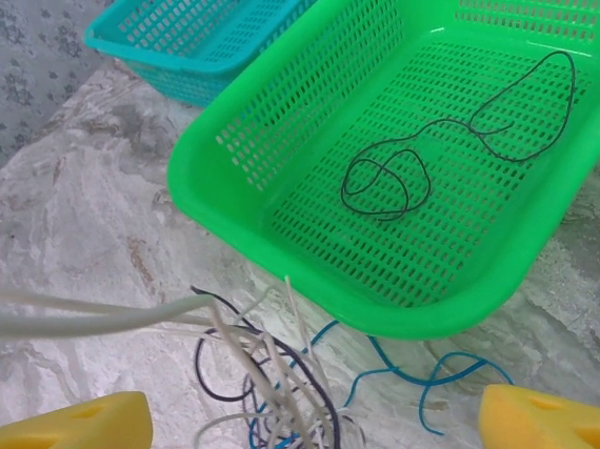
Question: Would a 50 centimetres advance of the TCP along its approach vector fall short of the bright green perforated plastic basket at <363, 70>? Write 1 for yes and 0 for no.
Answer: 0

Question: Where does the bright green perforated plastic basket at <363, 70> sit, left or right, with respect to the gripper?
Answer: Right for the bright green perforated plastic basket at <363, 70>.

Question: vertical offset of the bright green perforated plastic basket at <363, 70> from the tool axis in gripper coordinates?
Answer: In the tool frame, the vertical correction needed to align with the bright green perforated plastic basket at <363, 70> is 6.2 centimetres up.

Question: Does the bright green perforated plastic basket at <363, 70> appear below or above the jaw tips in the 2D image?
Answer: In the 2D image, the bright green perforated plastic basket at <363, 70> is above the jaw tips.

